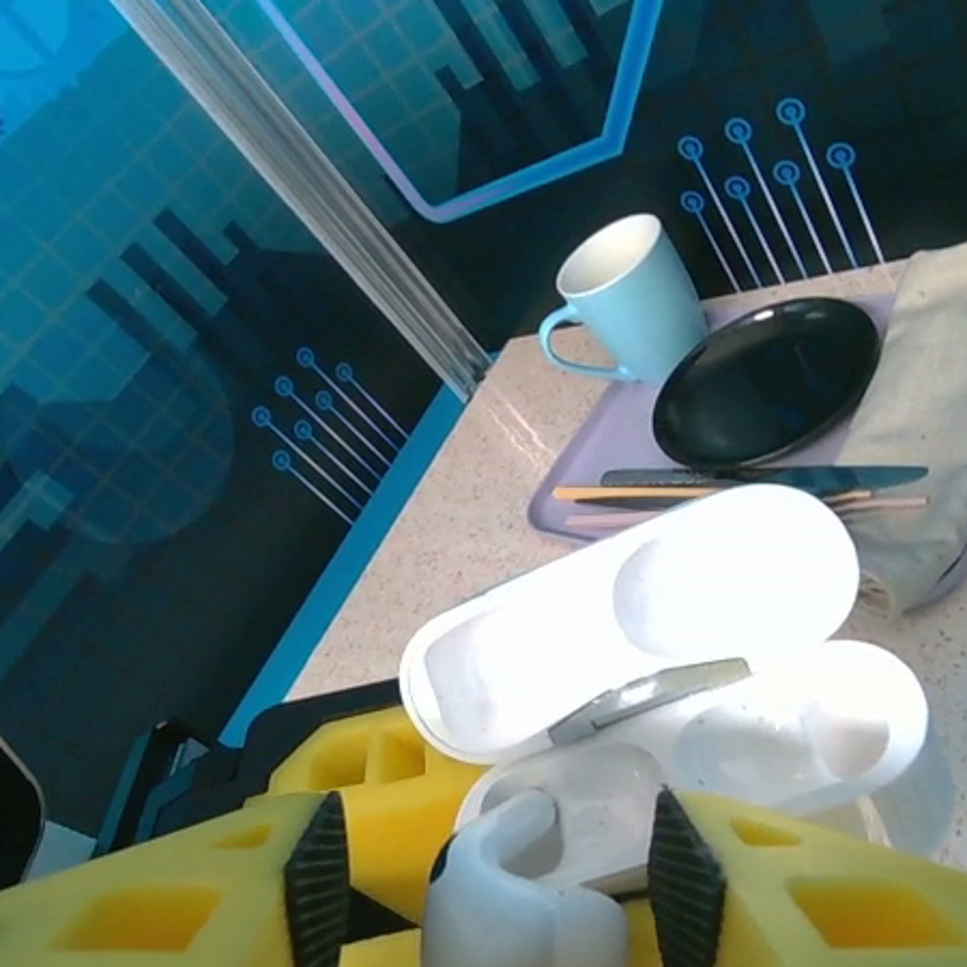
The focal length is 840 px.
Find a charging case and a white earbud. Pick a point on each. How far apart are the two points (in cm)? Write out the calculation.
Charging case: pixel (806, 755), depth ≈ 9.6 cm
White earbud: pixel (516, 948), depth ≈ 9.2 cm
Difference in the image plane ≈ 3.9 cm
Depth difference = 9.6 − 9.2 = 0.4 cm
Distance = √(difference in the image plane² + depth difference²) = √(3.9² + 0.4²) = 3.9 cm
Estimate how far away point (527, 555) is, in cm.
60.9
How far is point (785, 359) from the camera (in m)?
0.548
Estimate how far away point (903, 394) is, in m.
0.460
